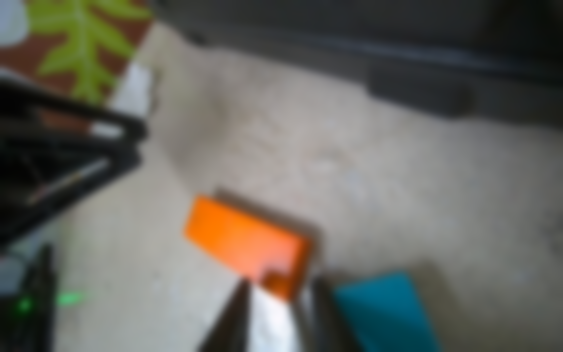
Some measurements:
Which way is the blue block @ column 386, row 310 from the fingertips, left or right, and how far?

right by 38 millimeters

